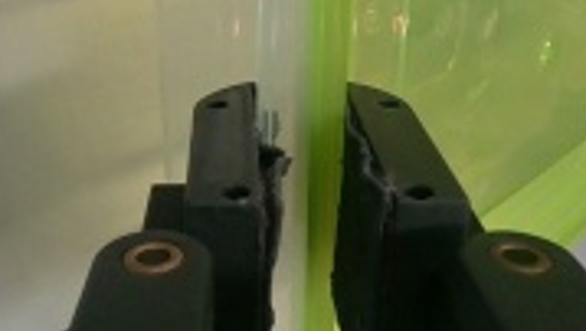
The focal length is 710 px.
quick q: the lime-green translucent lid located at (502,11) under 8 centimetres from the cam?
=> No
the depth at the spot at pixel (256,99)?
=> I'd say 10.6 centimetres.
the spot at pixel (132,11) vs the spot at pixel (250,316), which is further away
=> The spot at pixel (132,11) is the more distant one.
Give the depth of the spot at pixel (414,80) relative to the camera.
=> Roughly 19.1 centimetres.
Estimate the true distance between the spot at pixel (132,11) and the spot at pixel (256,99).
=> My estimate is 9.4 centimetres.
